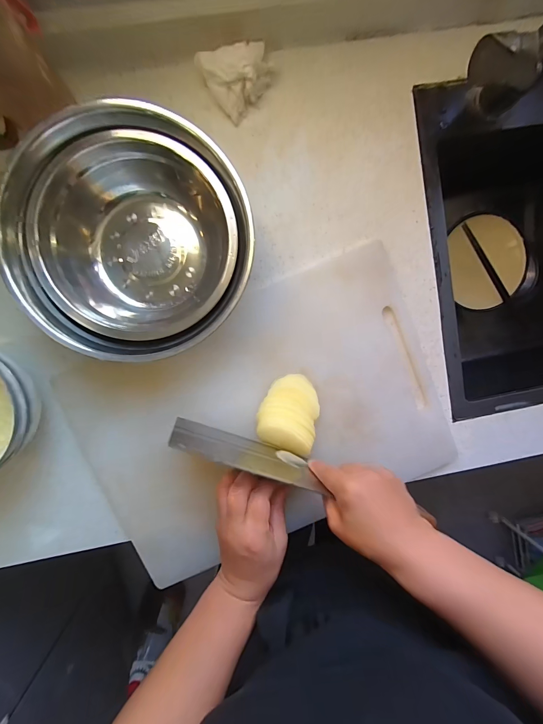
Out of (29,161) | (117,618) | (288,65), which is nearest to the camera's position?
(29,161)

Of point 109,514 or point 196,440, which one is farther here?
point 109,514

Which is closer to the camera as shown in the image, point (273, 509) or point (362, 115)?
point (273, 509)

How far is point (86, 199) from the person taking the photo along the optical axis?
33.9 centimetres

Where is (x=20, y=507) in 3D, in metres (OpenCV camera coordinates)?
(-0.331, 0.192, 0.408)

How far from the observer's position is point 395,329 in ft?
1.378

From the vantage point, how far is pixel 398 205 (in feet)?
1.328

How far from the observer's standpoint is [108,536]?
409mm

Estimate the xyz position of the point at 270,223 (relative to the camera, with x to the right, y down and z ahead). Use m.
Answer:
(-0.001, -0.176, 0.394)

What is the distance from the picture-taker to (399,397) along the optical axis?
414 millimetres

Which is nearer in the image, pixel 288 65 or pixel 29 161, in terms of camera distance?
pixel 29 161

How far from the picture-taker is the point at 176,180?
352 millimetres

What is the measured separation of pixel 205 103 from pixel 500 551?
1734mm

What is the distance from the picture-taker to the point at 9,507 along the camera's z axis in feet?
1.339

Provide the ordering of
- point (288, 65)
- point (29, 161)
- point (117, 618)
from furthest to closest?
point (117, 618) → point (288, 65) → point (29, 161)

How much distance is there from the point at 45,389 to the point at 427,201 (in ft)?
1.782

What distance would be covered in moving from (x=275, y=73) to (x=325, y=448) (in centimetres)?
47.4

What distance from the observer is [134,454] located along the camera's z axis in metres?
0.408

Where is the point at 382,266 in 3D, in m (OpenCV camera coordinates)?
(0.147, -0.126, 0.409)

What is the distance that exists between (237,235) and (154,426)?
0.261 metres

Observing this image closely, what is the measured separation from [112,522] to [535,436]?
611mm

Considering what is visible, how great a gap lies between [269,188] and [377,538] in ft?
1.341

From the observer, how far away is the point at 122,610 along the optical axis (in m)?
1.110
